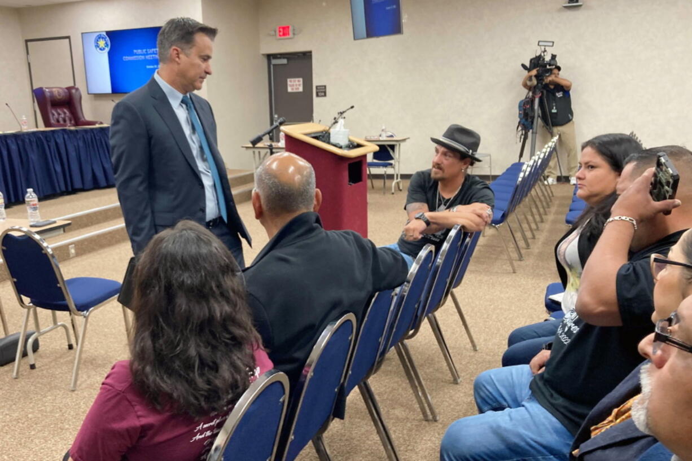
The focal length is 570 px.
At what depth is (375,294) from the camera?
1.63 meters

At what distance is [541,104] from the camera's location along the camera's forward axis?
7.75 m

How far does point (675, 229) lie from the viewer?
4.40 feet

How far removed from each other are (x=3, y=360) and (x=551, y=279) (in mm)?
3513

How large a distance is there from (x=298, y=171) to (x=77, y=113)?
7416mm

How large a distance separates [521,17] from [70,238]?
6447 millimetres

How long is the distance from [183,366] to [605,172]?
159cm

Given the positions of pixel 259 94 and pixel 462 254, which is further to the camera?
pixel 259 94

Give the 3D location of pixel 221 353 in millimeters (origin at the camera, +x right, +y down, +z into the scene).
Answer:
(-244, 241, 1110)

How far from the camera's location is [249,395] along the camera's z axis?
100cm

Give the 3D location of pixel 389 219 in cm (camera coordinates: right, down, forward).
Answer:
(48, -12, 627)

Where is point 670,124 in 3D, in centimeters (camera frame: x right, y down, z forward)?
(436, -142, 763)

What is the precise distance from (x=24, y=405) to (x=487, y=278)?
3061mm

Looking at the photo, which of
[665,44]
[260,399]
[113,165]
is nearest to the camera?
[260,399]

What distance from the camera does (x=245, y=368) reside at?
3.72 ft

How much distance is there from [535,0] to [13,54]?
822cm

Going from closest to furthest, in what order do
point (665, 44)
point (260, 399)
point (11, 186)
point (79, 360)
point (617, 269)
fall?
point (260, 399), point (617, 269), point (79, 360), point (11, 186), point (665, 44)

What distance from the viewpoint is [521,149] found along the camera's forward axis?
316 inches

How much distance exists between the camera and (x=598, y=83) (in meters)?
7.77

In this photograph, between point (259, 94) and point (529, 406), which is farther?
point (259, 94)

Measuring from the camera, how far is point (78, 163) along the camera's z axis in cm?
707

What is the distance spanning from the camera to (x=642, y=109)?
7.68 m

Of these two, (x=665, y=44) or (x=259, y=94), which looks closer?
(x=665, y=44)
